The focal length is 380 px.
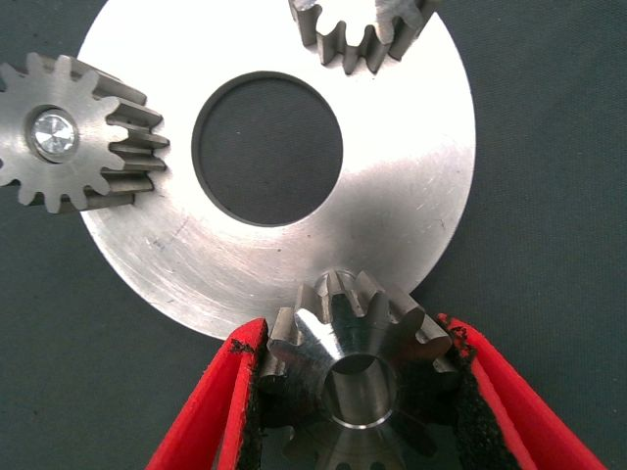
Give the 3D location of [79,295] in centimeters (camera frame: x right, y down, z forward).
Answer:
(-9.1, 2.5, 14.1)

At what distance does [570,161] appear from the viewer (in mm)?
129

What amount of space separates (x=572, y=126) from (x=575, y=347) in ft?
0.27

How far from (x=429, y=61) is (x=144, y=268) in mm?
118

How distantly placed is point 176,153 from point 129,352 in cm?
8.0

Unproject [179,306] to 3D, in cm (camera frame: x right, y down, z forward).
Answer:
(-5.0, 2.7, 13.3)

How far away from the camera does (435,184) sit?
125 mm

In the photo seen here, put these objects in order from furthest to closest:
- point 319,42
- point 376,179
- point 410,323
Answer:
point 376,179 → point 319,42 → point 410,323

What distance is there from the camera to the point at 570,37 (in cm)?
12.4

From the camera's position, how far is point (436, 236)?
128mm

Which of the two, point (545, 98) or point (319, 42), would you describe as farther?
point (545, 98)

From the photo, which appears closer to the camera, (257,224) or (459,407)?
(459,407)

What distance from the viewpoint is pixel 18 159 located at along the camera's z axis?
10.0 cm

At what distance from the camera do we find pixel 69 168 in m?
0.10

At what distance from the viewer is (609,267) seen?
0.443 feet

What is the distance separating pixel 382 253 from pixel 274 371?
64 mm

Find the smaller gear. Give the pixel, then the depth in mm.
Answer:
(359, 376), 86 mm

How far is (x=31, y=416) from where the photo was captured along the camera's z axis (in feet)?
0.49
